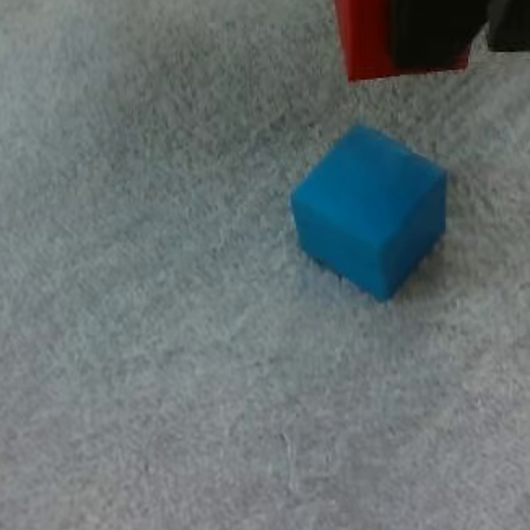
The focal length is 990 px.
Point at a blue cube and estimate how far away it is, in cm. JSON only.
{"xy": [368, 210], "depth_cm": 35.0}
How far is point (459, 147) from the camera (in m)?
0.403
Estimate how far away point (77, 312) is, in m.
0.392
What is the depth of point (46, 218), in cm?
41.5
